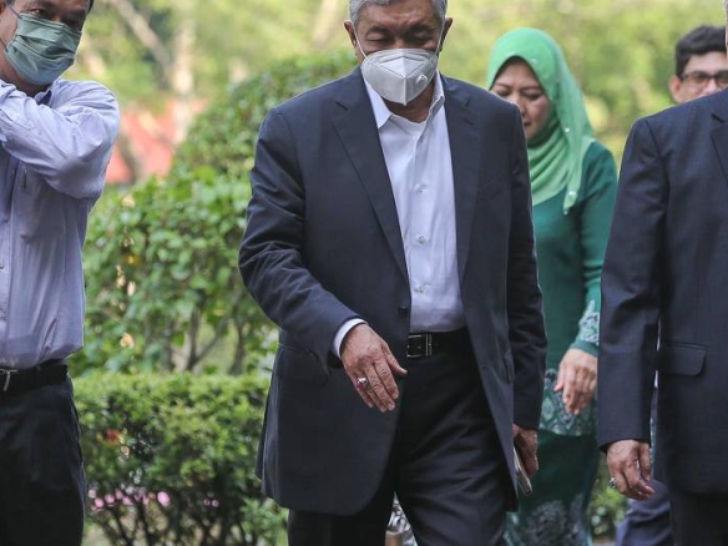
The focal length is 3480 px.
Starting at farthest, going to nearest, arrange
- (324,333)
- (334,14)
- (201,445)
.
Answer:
(334,14), (201,445), (324,333)

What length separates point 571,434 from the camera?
11.3m

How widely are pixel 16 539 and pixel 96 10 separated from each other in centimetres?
3608

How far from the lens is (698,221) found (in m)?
8.50

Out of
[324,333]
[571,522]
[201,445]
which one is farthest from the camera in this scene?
[201,445]

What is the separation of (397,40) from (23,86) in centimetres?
96

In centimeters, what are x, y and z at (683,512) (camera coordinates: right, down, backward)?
(79, 59, -860)

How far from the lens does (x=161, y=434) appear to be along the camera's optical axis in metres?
13.7

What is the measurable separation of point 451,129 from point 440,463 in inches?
33.4

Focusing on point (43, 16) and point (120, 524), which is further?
point (120, 524)

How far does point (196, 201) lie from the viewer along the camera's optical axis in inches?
581

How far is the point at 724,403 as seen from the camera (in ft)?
27.3

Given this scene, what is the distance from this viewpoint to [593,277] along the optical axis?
11.4 m

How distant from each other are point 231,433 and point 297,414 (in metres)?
5.22

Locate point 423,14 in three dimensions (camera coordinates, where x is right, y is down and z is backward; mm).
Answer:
(144, -630, -8472)

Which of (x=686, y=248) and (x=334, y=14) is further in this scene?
(x=334, y=14)

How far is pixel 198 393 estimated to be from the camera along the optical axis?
13.8m

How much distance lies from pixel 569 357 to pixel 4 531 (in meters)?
2.80

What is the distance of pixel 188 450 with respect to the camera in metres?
13.7

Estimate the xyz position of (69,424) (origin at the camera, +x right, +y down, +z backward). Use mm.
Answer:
(-751, 386, -8859)

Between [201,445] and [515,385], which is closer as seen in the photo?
[515,385]

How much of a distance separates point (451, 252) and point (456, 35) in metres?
34.3

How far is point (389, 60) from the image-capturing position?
847 centimetres
